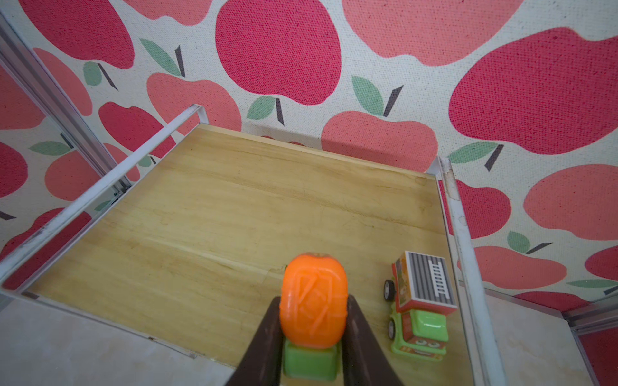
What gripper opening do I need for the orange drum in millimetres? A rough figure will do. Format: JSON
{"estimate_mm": 23}
